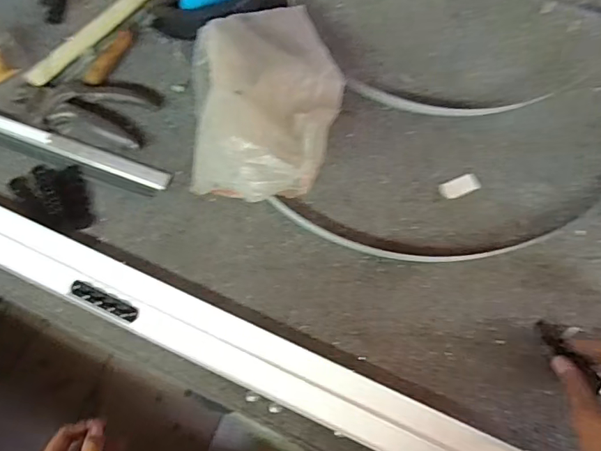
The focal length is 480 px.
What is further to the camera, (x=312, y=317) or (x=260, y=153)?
(x=312, y=317)

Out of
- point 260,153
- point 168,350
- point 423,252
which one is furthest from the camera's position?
point 423,252

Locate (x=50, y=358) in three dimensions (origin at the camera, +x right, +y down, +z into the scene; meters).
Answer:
(-1.012, 0.539, 1.841)

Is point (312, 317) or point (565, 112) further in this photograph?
point (565, 112)

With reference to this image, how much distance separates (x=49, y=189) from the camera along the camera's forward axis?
561 millimetres

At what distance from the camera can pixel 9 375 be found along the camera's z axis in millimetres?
1678

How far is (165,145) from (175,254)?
139mm

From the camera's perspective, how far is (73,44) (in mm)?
623

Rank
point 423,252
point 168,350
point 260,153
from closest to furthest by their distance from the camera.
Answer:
point 260,153, point 168,350, point 423,252

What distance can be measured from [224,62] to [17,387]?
1.771 meters

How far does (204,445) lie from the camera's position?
1.508m

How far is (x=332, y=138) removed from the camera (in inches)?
23.50

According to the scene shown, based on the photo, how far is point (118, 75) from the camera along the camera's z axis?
61.4 cm

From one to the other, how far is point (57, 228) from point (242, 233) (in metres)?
0.217

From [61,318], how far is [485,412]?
0.452m

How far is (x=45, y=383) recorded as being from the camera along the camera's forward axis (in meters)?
1.815

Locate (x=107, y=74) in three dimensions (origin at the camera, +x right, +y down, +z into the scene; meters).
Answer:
(-0.253, -0.196, 0.614)

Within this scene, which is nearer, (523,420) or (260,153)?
(260,153)

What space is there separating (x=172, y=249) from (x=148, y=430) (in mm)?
1251

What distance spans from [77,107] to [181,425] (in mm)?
1263

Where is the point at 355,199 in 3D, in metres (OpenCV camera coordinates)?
(0.060, -0.030, 0.571)

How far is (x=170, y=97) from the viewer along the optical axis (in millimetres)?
608

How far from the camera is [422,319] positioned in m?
0.521
